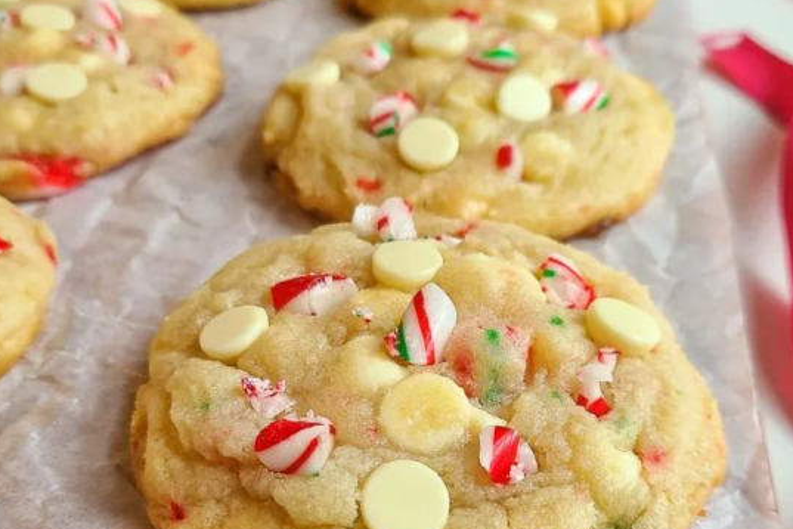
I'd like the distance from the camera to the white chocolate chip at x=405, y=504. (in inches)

The camera is 9 inches from the white chocolate chip at x=405, y=504.

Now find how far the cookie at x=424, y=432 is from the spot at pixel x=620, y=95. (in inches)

Around 4 inches, point to point.

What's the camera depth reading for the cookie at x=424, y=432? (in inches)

Maybe 9 inches.

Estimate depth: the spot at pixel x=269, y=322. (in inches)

It's about 9 inches away.

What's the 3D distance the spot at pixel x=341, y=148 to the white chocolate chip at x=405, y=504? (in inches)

Estimated: 3 inches.

